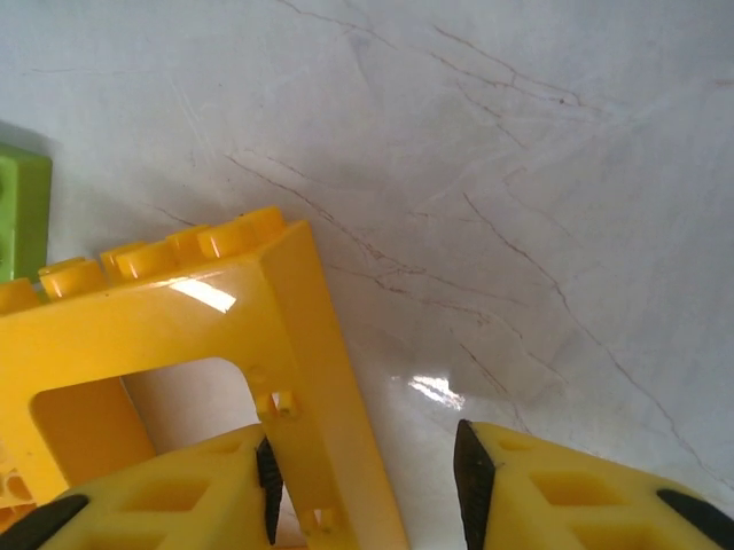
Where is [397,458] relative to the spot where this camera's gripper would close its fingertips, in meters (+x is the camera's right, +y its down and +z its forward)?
(0.008, 0.011, 0.021)

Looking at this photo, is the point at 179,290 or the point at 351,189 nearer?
the point at 179,290

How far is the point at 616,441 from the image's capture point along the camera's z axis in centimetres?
10.4

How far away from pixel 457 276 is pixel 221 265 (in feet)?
0.17

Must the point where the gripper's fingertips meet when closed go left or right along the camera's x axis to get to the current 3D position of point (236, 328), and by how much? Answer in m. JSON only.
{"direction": "left", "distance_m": 0.022}

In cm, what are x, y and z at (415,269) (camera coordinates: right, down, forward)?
(1.2, -0.1, 9.8)

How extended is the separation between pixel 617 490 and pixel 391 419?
5.6cm

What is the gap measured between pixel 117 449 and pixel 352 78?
0.10m

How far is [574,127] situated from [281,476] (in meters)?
0.09

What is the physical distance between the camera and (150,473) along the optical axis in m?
0.07

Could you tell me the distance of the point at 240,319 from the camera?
0.07m

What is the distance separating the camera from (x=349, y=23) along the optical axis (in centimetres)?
8.5

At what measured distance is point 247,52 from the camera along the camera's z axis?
0.294ft

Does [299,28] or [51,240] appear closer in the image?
[299,28]

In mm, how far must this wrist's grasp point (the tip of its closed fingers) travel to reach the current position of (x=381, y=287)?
34

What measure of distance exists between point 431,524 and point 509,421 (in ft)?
0.12

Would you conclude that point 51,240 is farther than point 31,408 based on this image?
Yes

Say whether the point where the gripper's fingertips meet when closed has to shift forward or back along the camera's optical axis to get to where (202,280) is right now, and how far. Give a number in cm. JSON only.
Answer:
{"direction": "back", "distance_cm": 2.3}

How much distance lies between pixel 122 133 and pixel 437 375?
8.9 cm

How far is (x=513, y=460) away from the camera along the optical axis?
0.07m

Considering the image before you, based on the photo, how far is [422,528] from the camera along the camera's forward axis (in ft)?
0.39

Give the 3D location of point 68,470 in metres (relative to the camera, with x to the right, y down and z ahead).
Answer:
(-0.061, 0.040, 0.092)

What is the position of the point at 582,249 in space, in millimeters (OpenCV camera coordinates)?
(45, -6, 92)

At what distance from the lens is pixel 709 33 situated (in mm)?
78

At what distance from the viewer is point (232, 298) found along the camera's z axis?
0.07 meters
